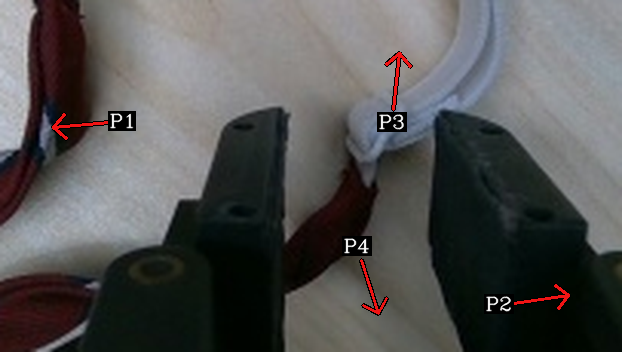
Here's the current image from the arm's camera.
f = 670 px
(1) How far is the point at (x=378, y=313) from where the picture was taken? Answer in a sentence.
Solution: I'd estimate 4.9 inches.
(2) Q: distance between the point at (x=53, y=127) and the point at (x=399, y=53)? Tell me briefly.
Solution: Estimated: 2.4 inches.
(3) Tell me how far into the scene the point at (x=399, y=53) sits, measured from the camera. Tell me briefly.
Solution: Close to 4.6 inches.
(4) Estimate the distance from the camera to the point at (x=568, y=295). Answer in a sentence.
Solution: The camera is 2.9 inches from the point at (x=568, y=295).
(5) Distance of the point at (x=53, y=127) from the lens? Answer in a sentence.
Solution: It's roughly 4.4 inches from the lens.
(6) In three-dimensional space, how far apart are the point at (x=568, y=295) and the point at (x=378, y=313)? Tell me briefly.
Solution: approx 2.2 inches
